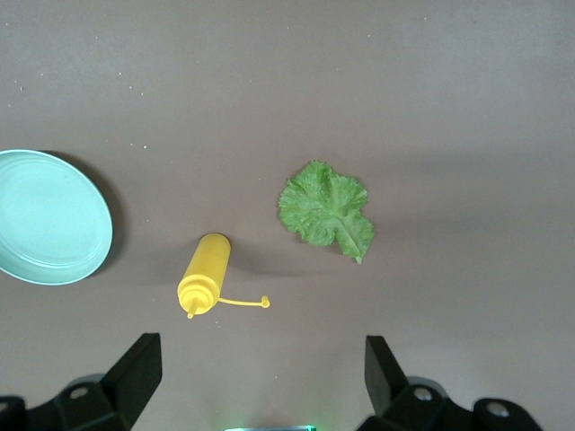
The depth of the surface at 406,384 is 4.5 inches.
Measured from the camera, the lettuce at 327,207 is 19.5 inches away.
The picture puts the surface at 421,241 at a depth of 20.9 inches.
